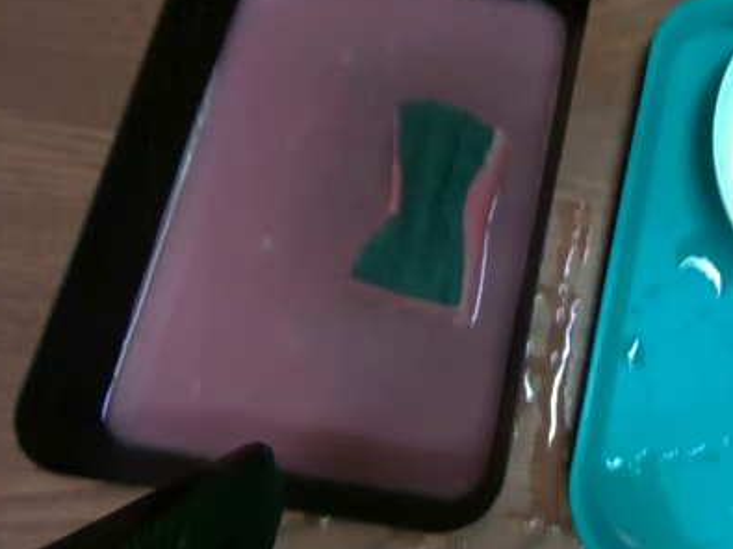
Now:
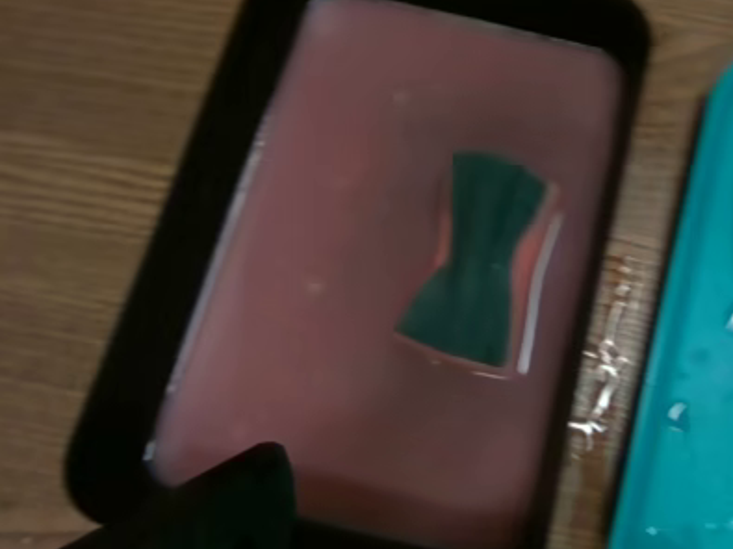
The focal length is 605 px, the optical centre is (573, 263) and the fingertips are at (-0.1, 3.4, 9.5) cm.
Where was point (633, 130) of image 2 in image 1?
[577, 77]
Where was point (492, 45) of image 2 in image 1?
[437, 1]
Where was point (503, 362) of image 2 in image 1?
[458, 301]
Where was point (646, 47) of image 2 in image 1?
out of view
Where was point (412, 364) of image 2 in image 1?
[368, 311]
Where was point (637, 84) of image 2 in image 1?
[579, 33]
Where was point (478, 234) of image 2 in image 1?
[428, 180]
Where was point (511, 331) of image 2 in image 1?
[464, 271]
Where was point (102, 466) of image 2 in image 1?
[55, 430]
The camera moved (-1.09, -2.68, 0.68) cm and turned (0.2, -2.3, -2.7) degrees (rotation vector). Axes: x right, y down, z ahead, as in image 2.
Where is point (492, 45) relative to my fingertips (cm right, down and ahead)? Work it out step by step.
Match in image 1: (437, 1)
Lens distortion: small
Without the rotation = (437, 1) rotated by (-0.2, 2.3, 2.7) degrees = (475, 0)
Shift in y = 0 − 45 = -45 px
Pixels from centre = 0 − 263 = -263 px
Depth = (focal length × move down − pixels from centre × move ahead) ÷ shift = (605 × (-2.68) − (-263) × 0.68) ÷ (-45) = (-1621.4 − (-178.84)) ÷ (-45) = -1442.56 ÷ (-45) = 32.1 cm
Right of the camera = (x − centre x) × depth ÷ focal length = (492 − 573) × 32.1 ÷ 605 = -4.3 cm
Down from the camera = (y − centre y) × depth ÷ focal length = (45 − 263) × 32.1 ÷ 605 = -11.6 cm
From the fingertips = (right, down, depth) − fingertips = (-4.3, -11.6, 32.1) − (-0.1, 3.4, 9.5) = (-4.2, -15.0, 22.6) cm
Between the fingers? no
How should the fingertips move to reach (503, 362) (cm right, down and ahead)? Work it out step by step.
Match in image 1: (458, 301)
Lens distortion: small
Without the rotation = (458, 301) rotated by (-0.2, 2.3, 2.7) degrees = (481, 298)
Shift in y = 298 − 362 = -64 px
Pixels from centre = 298 − 263 = 35 px
Depth = (focal length × move down − pixels from centre × move ahead) ÷ shift = (605 × (-2.68) − 35 × 0.68) ÷ (-64) = (-1621.4 − 23.8) ÷ (-64) = -1645.2 ÷ (-64) = 25.7 cm
Right of the camera = (x − centre x) × depth ÷ focal length = (503 − 573) × 25.7 ÷ 605 = -3.0 cm
Down from the camera = (y − centre y) × depth ÷ focal length = (362 − 263) × 25.7 ÷ 605 = 4.2 cm
From the fingertips = (right, down, depth) − fingertips = (-3.0, 4.2, 25.7) − (-0.1, 3.4, 9.5) = (-2.9, 0.8, 16.2) cm
Between the fingers? no
